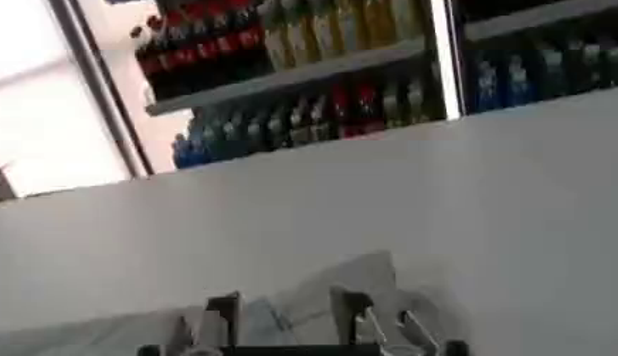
- Tell me how far into the scene pixel (37, 85) sits, measured from the camera. Tell me briefly.
- Pixel (37, 85) sits 2.35 m from the camera.
- Please compute the straight-line distance between pixel (37, 85) and pixel (313, 125). Tell me briefly.
- The actual distance between pixel (37, 85) and pixel (313, 125) is close to 1.72 m.
- What distance is pixel (390, 46) from the camera at? Tell me briefly.
- Looking through the camera, pixel (390, 46) is about 1.27 m away.
- Check whether pixel (16, 39) lies at a greater depth than pixel (260, 109). (yes/no)
- yes
- Is pixel (313, 125) farther from the camera than pixel (416, 223), or is it the other way around? Tell me briefly.
- Comparing pixel (313, 125) with pixel (416, 223), the object at greater depth is pixel (313, 125).
- Report the depth value at pixel (380, 2). Tell me briefly.
- The camera is separated from pixel (380, 2) by 1.25 m.
